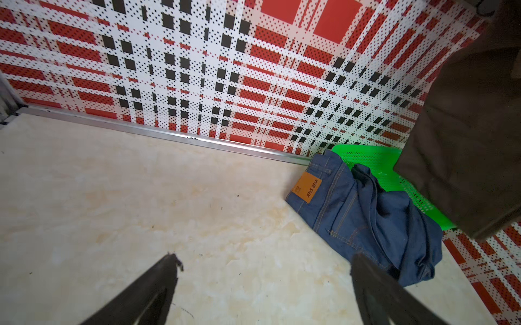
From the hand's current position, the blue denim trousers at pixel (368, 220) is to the right.
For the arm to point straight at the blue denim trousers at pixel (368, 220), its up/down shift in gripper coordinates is 18.4 cm down.
